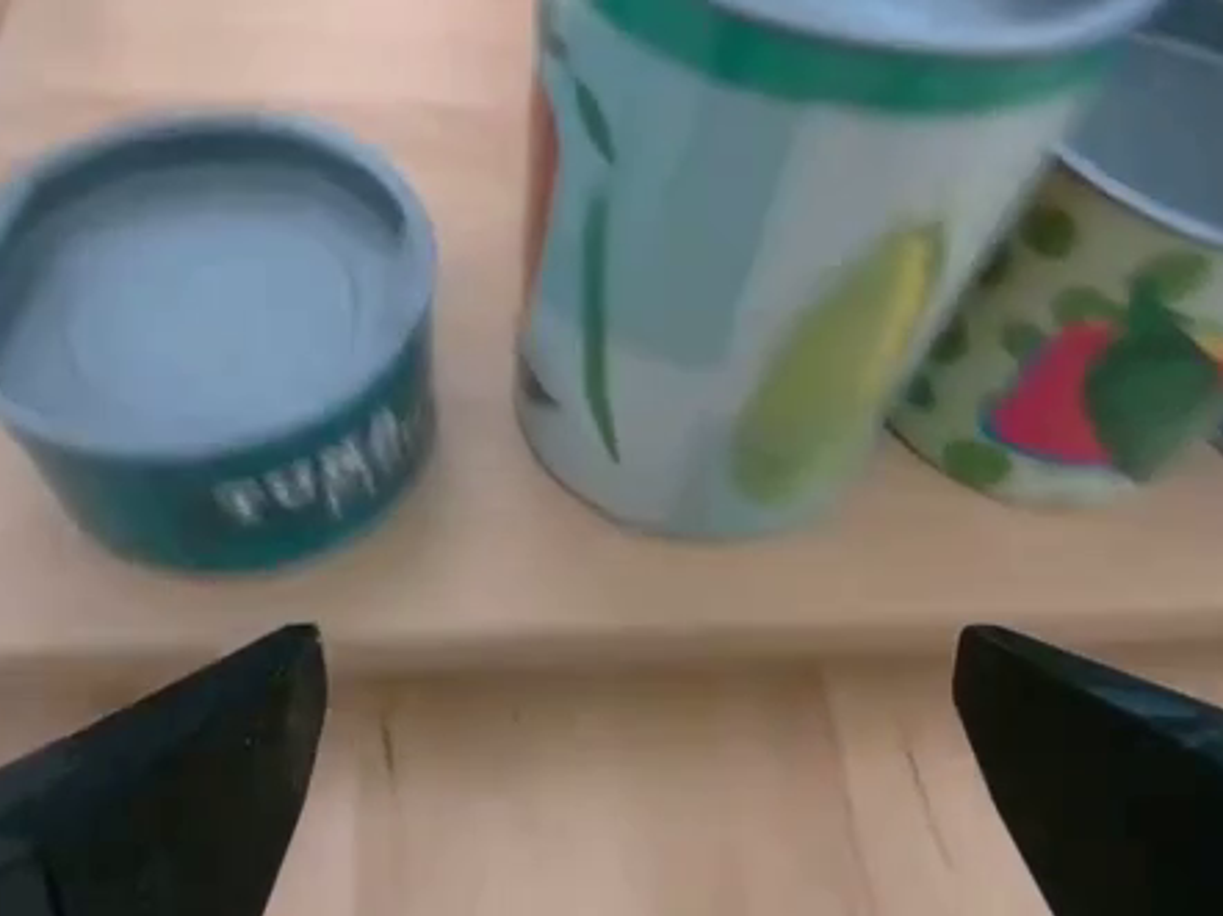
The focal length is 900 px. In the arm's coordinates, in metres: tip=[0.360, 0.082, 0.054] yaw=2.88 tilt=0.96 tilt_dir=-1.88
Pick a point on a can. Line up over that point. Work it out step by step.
Can: pixel (792, 148)
Where the gripper would land: (601, 809)
Error right in the image ~ 0.007 m
Error up in the image ~ 0.032 m
Image right, in the arm's axes = (cos(yaw), sin(yaw)) = (cos(2.88), sin(2.88)) = (-0.966, 0.259)
Image up, in the arm's axes = (-sin(yaw), cos(yaw)) = (-0.259, -0.966)
Move = error right * image right + error up * image up = 0.007 * (-0.966, 0.259) + 0.032 * (-0.259, -0.966) = (-0.015, -0.029) m
New position = tip + move = (0.360, 0.082) + (-0.015, -0.029) = (0.345, 0.053) m
Distance to move = sqrt((-0.015)**2 + (-0.029)**2) = 0.033 m
Already lined up (within 0.02 m)? 0.033 >= 0.02, so no
